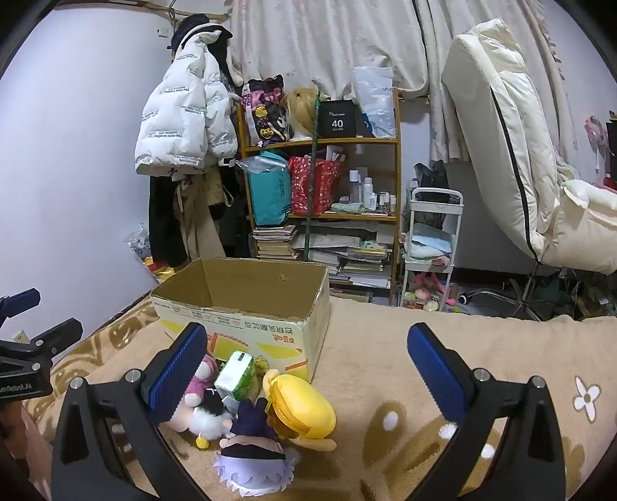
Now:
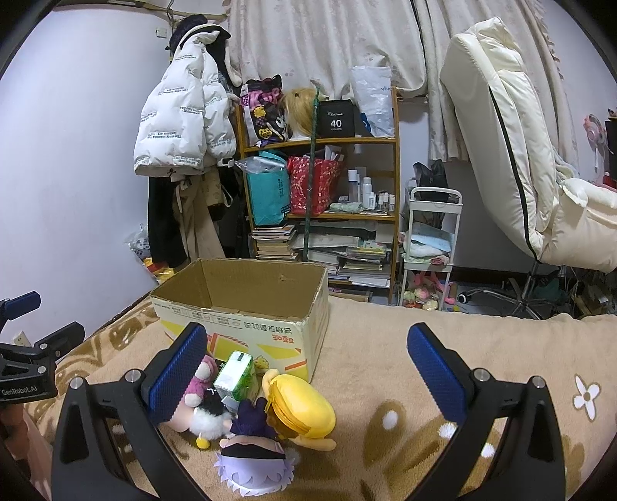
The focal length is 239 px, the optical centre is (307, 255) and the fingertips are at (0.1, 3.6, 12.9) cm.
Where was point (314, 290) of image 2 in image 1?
[314, 290]
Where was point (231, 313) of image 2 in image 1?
[232, 313]
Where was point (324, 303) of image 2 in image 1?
[324, 303]
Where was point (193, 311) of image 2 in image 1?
[193, 311]
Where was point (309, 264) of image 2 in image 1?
[309, 264]
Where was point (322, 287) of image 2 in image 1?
[323, 287]
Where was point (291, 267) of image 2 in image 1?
[291, 267]
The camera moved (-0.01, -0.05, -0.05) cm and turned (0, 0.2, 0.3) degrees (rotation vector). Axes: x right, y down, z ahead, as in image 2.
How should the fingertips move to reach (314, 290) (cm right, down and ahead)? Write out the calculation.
Match in image 1: (314, 290)
Lens distortion: small
Corrected for the turn = (314, 290) rotated by (0, -0.2, -0.3) degrees = (313, 290)
Parallax in x = 313 − 314 = -1 px, too small to triangulate
Depth by eye ≈ 38.7 cm
Right of the camera = (x − centre x) × depth / focal length = (314 − 307) × 38.7 / 239 = 1.1 cm
Down from the camera = (y − centre y) × depth / focal length = (290 − 255) × 38.7 / 239 = 5.7 cm
From the fingertips = (right, down, depth) − fingertips = (1.1, 5.7, 38.7) − (0.1, 3.6, 12.9) = (1.0, 2.1, 25.8) cm
Between the fingers? no
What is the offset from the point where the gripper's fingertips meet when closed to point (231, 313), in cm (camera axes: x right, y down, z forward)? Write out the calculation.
Match in image 1: (232, 313)
Lens distortion: small
Corrected for the turn = (232, 313) rotated by (0, -0.2, -0.3) degrees = (231, 313)
Parallax in x = 231 − 231 = 0 px, too small to triangulate
Depth by eye ≈ 26.1 cm
Right of the camera ≈ -8.8 cm
Down from the camera ≈ 6.7 cm
From the fingertips = (right, down, depth) − fingertips = (-8.8, 6.7, 26.1) − (0.1, 3.6, 12.9) = (-8.9, 3.1, 13.2) cm
Between the fingers? no
